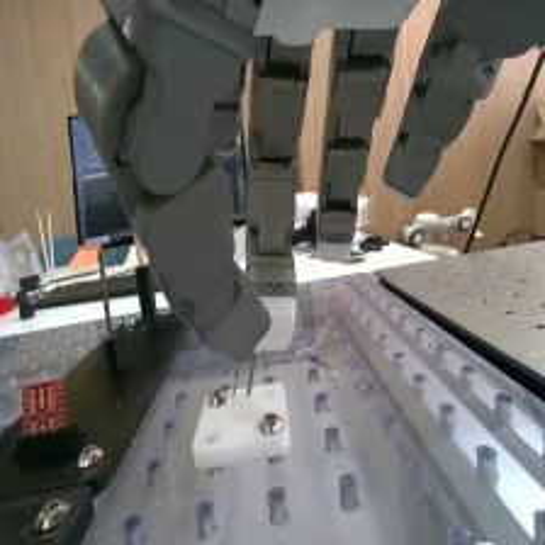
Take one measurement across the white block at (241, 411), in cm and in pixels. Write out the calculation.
Actual size ≈ 3.9 cm
Endpoints: (197, 421), (286, 402)
Size in pixels = sqrt((286 - 197)^2 + (421 - 402)^2) = 91 px
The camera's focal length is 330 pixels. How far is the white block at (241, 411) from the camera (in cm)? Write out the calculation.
Distance from the camera = focal length * actual size / size in pixels = 330 * 3.9 / 91 = 14.1 cm
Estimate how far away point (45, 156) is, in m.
2.593
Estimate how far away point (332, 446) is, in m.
0.132
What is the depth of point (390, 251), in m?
0.786
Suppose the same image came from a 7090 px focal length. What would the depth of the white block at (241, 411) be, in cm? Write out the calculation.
Distance from the camera = focal length * actual size / size in pixels = 7090 * 3.9 / 91 = 303.9 cm
